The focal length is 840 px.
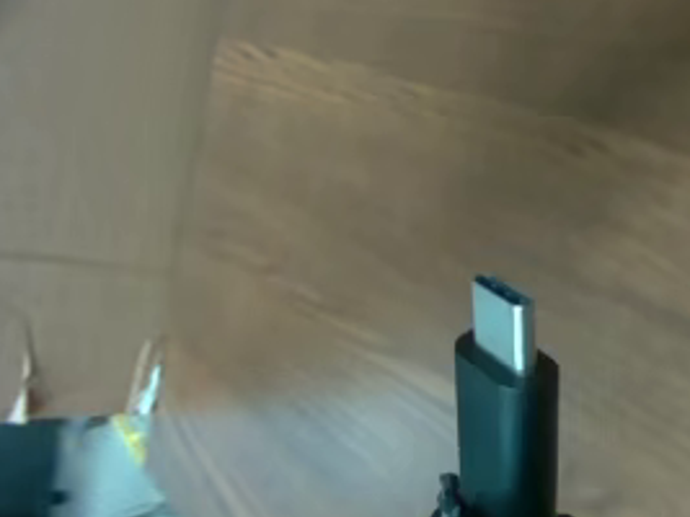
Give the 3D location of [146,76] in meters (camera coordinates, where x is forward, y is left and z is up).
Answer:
(0.800, 0.171, 0.163)

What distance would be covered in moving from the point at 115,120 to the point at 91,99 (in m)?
0.026

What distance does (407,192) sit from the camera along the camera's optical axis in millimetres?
531

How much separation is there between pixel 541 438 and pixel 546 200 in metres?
0.353

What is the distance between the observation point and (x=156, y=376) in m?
0.891

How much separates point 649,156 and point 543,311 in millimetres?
99

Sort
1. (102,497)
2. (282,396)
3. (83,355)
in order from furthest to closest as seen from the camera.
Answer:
(102,497), (83,355), (282,396)

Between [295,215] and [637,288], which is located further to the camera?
[295,215]

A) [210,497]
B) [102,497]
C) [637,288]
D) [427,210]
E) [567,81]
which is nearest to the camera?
[637,288]

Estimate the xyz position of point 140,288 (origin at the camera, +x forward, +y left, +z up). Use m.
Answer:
(0.862, 0.187, -0.028)

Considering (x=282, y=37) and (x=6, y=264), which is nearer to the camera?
(x=282, y=37)

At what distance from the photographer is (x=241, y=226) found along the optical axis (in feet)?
2.432

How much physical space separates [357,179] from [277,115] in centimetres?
14.1

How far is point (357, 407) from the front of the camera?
1.862 ft

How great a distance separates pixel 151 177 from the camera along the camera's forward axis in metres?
0.833

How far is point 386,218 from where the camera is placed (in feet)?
1.803

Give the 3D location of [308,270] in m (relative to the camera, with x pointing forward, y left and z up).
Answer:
(0.634, 0.023, -0.008)

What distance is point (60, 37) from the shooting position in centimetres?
75.8

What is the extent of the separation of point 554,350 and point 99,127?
1.707ft

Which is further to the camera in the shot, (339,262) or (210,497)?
(210,497)

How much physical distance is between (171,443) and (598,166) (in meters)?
0.572

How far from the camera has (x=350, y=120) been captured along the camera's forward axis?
0.596 m

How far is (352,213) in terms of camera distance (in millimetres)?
588
